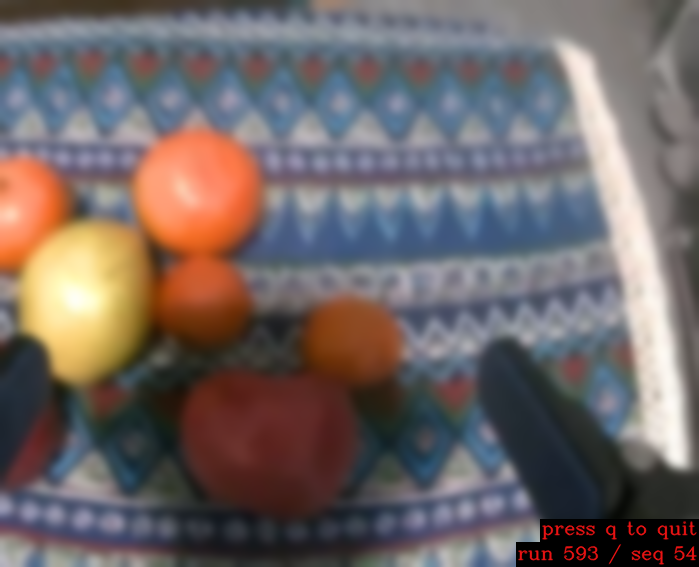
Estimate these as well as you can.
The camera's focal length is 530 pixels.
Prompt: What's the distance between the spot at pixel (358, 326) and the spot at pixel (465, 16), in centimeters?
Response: 88.1

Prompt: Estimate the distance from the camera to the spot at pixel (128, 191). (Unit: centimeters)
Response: 28.3

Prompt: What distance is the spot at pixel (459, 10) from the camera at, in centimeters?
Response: 91.8

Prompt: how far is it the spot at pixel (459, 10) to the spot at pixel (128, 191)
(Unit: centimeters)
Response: 86.4

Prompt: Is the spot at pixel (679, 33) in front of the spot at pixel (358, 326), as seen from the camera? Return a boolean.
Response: False

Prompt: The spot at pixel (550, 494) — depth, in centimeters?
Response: 8.5

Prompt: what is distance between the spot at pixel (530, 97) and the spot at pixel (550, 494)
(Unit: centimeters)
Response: 31.0

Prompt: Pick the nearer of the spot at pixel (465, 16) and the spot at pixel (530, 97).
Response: spot at pixel (530, 97)

